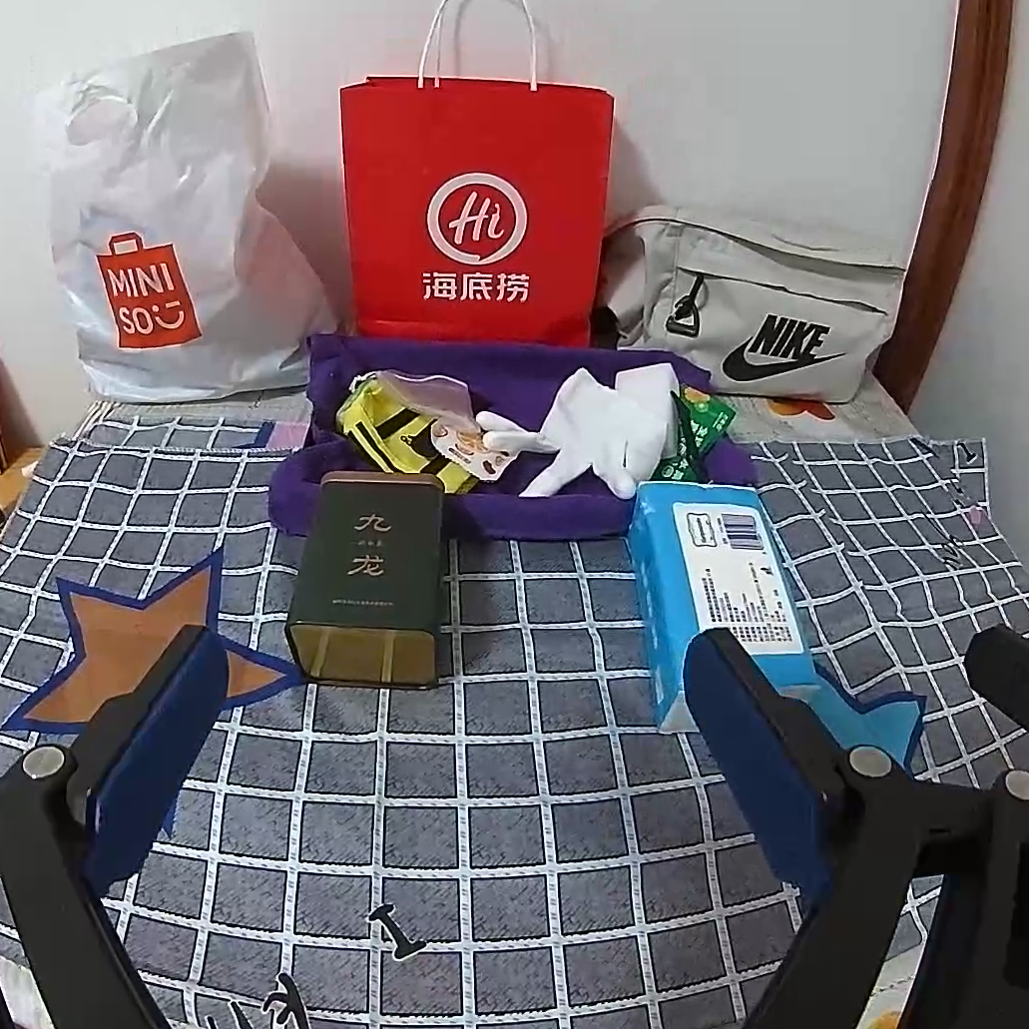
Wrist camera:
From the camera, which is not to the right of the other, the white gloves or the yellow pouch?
The yellow pouch
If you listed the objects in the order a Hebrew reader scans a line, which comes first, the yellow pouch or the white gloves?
The white gloves
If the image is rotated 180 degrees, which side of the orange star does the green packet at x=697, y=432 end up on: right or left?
Left
